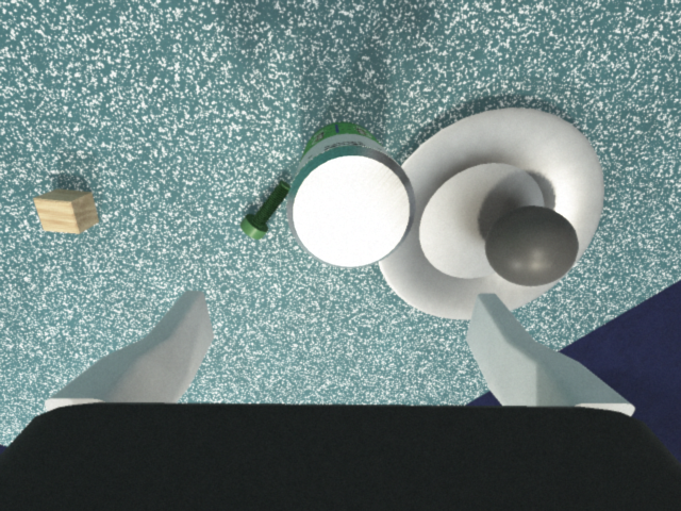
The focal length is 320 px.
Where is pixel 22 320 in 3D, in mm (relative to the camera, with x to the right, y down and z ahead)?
(-329, 68, 333)

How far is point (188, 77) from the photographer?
0.236m

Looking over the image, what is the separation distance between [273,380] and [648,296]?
42.6 cm

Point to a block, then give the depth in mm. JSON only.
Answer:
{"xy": [66, 211], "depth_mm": 252}

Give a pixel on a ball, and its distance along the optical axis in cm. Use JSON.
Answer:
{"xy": [531, 246], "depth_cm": 23.7}

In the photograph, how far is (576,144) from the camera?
0.830 ft

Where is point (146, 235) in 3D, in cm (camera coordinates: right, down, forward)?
(-17.7, -1.8, 29.3)

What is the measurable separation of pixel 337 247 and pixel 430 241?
15.7 centimetres

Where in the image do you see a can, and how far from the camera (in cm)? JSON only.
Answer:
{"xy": [349, 198], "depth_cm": 15.7}

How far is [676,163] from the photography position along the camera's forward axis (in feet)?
0.912

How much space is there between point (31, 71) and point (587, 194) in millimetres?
443

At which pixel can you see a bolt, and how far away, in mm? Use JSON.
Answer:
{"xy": [259, 220], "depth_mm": 273}

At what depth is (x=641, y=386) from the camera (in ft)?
5.842

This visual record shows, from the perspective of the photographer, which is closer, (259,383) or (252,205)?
(252,205)

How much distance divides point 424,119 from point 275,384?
33.0cm

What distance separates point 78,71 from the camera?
232 millimetres

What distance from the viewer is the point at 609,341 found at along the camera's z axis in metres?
1.611

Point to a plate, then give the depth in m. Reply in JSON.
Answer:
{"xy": [479, 191], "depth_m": 0.280}

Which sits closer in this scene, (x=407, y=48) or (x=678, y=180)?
(x=407, y=48)

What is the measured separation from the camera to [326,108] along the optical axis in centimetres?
24.9

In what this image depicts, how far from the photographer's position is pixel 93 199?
27.4 cm

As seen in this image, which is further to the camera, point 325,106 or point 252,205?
point 252,205
